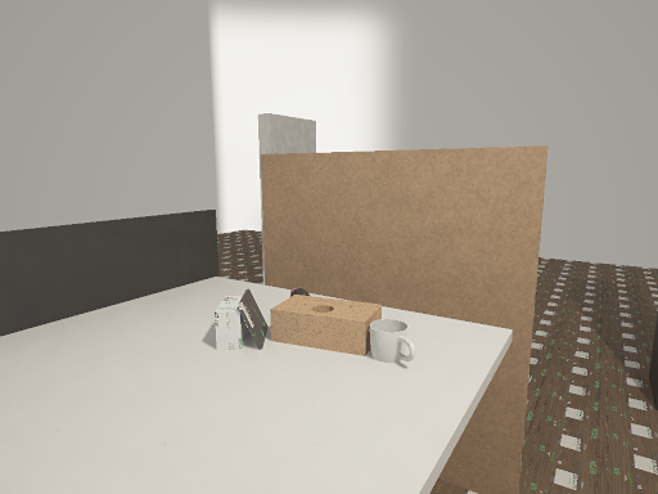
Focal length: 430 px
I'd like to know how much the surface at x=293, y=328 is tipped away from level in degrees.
90

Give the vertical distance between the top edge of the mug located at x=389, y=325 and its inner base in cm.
5.1

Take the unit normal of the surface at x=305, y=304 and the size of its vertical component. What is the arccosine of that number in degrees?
1

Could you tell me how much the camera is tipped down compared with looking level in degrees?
10

